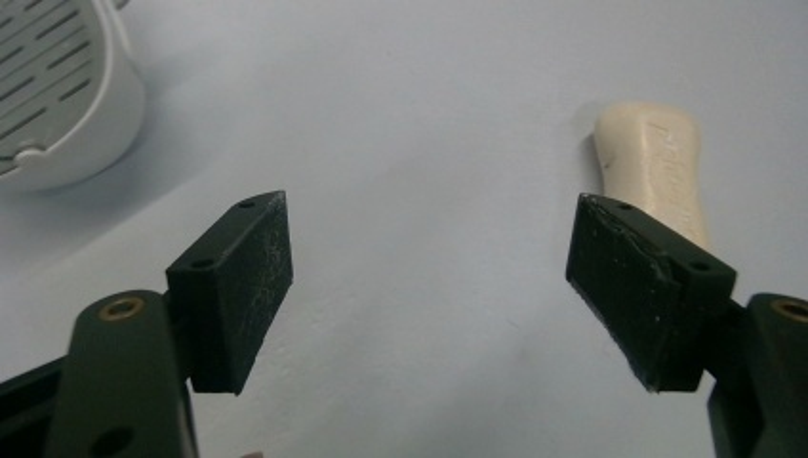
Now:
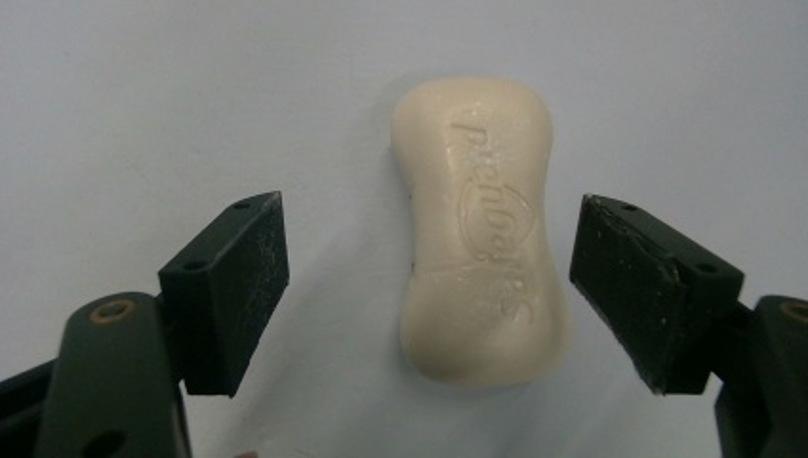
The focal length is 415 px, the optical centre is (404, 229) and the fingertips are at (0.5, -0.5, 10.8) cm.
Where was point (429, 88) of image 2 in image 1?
[628, 102]
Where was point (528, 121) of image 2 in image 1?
[692, 129]
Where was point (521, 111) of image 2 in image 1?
[688, 123]
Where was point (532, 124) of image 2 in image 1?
[694, 132]
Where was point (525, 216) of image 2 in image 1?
[689, 181]
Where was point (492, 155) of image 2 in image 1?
[672, 144]
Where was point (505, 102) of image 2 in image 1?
[678, 116]
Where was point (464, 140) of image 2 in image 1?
[654, 132]
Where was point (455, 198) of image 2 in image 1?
[648, 164]
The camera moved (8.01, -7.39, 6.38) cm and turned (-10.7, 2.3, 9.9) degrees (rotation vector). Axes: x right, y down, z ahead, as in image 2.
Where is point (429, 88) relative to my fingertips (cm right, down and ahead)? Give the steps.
Same point in image 1: (628, 102)
Lens distortion: small
Corrected for the turn = (628, 102) rotated by (10.7, -2.3, -9.9) degrees = (592, -24)
Parallax in x = 592 - 429 = 163 px
Pixels from centre = 592 - 404 = 188 px
Depth = (focal length · move right - pixels from centre · move ahead) / parallax = (415 · 8.01 - 188 · 6.38) / 163 = (3324.15 - 1199.44) / 163 = 2124.71 / 163 = 13.0 cm
Right of the camera = (x - centre x) · depth / focal length = (429 - 404) · 13.0 / 415 = 0.8 cm
Down from the camera = (y - centre y) · depth / focal length = (88 - 229) · 13.0 / 415 = -4.4 cm
From the fingertips = (right, down, depth) - fingertips = (0.8, -4.4, 13.0) - (0.5, -0.5, 10.8) = (0.3, -3.9, 2.2) cm
Between the fingers? no
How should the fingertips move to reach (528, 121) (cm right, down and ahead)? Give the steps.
Same point in image 1: (692, 129)
Lens distortion: small
Corrected for the turn = (692, 129) rotated by (10.7, -2.3, -9.9) degrees = (660, -4)
Parallax in x = 660 - 528 = 132 px
Pixels from centre = 660 - 404 = 256 px
Depth = (focal length · move right - pixels from centre · move ahead) / parallax = (415 · 8.01 - 256 · 6.38) / 132 = (3324.15 - 1633.28) / 132 = 1690.87 / 132 = 12.8 cm
Right of the camera = (x - centre x) · depth / focal length = (528 - 404) · 12.8 / 415 = 3.8 cm
Down from the camera = (y - centre y) · depth / focal length = (121 - 229) · 12.8 / 415 = -3.3 cm
From the fingertips = (right, down, depth) - fingertips = (3.8, -3.3, 12.8) - (0.5, -0.5, 10.8) = (3.3, -2.8, 2.0) cm
Between the fingers? no
